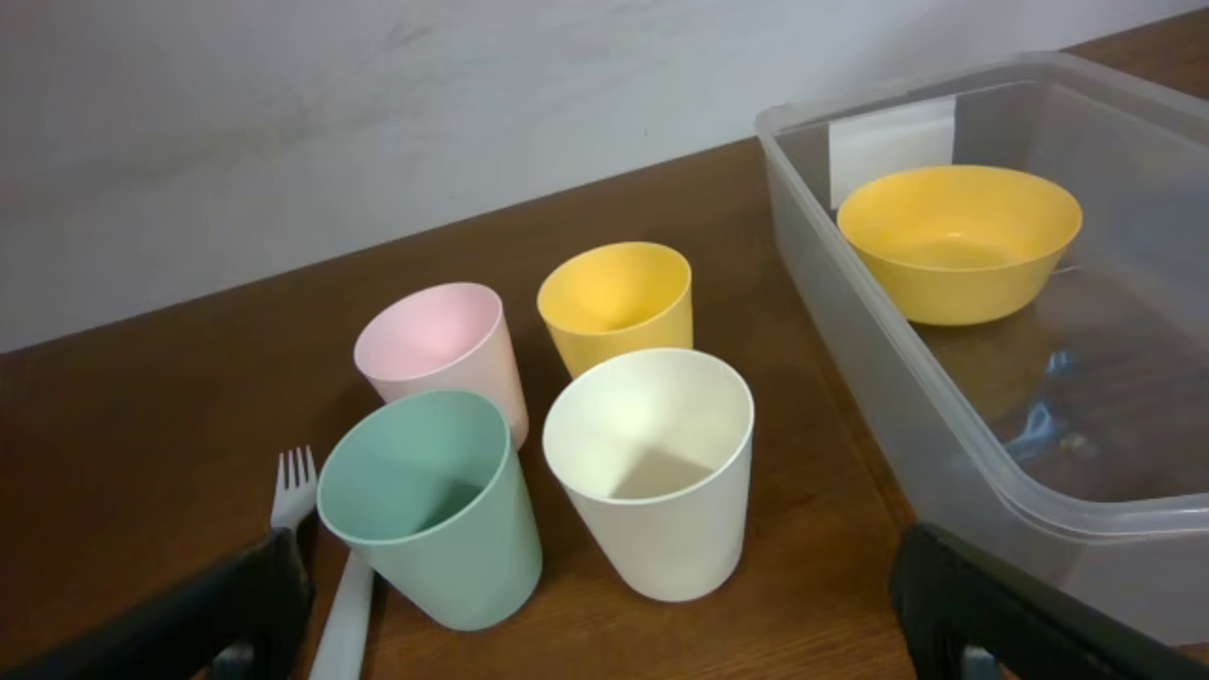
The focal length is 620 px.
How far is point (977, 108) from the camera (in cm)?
38.2
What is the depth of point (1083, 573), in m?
0.16
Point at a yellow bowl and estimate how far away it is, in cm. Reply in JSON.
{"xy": [958, 229], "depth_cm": 39.1}
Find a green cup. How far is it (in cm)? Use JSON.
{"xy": [425, 509], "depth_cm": 29.1}
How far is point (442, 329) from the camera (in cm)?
33.9
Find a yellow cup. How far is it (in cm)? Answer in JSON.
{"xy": [614, 295], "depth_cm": 33.7}
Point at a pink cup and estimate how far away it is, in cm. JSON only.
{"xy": [435, 346], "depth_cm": 34.1}
